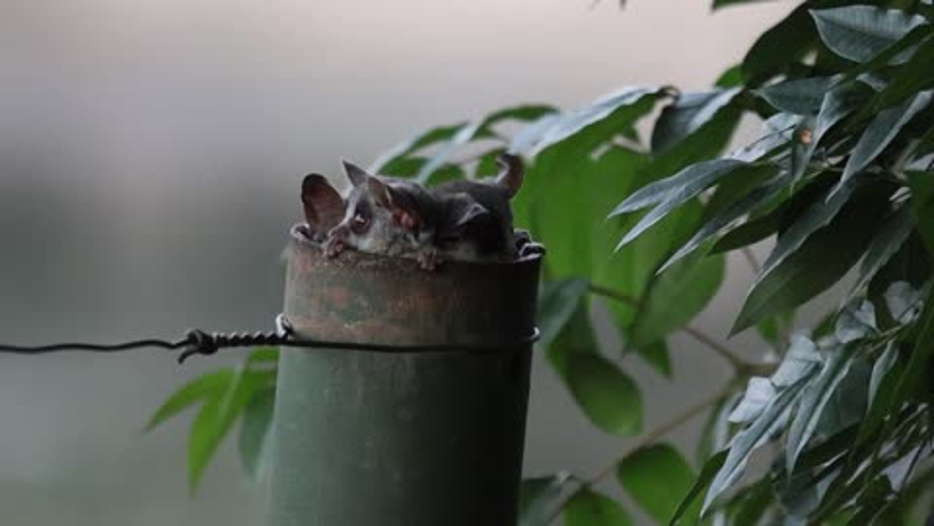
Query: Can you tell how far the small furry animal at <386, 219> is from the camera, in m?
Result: 1.016 metres
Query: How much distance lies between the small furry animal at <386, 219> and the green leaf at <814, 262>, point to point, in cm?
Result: 20.1 centimetres
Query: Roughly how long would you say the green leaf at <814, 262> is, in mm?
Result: 89 millimetres
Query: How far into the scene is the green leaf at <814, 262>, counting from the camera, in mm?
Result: 1090 millimetres
